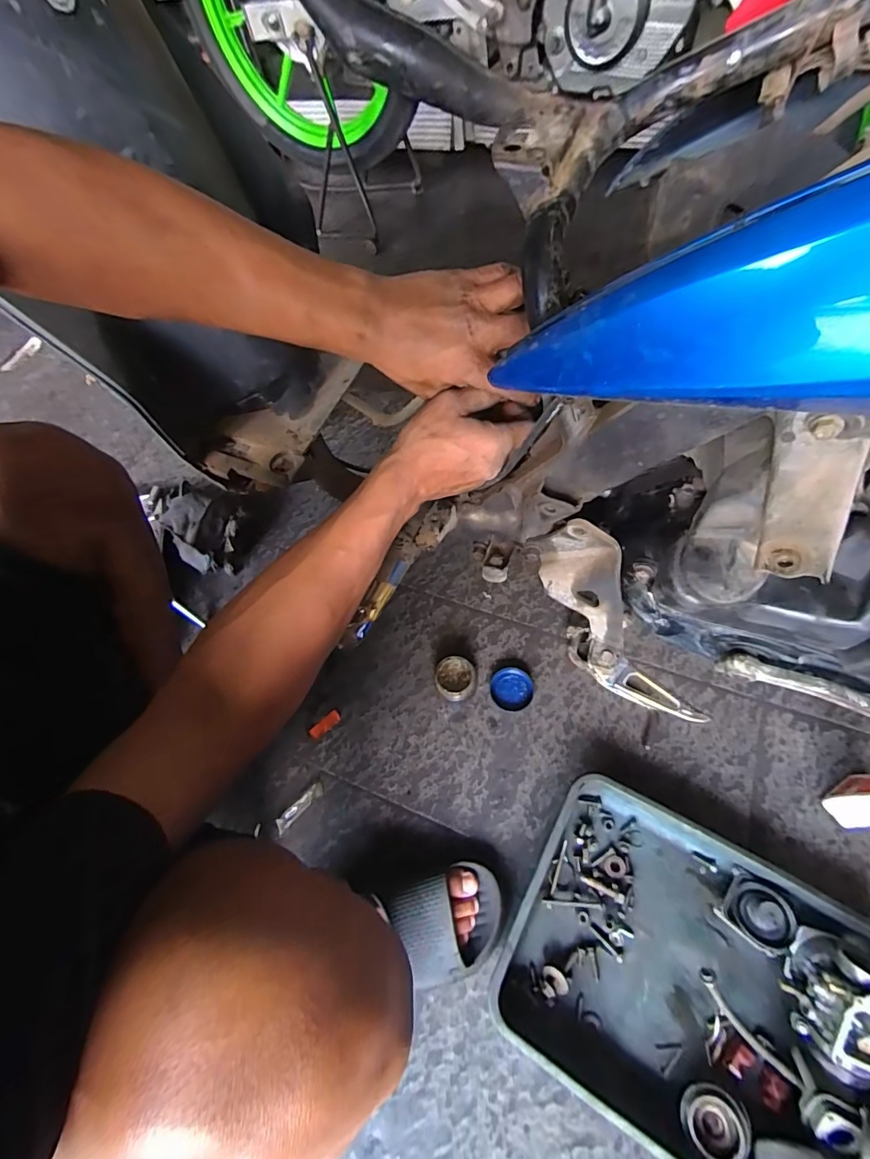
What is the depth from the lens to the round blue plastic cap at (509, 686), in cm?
64.8
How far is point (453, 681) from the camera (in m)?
0.630
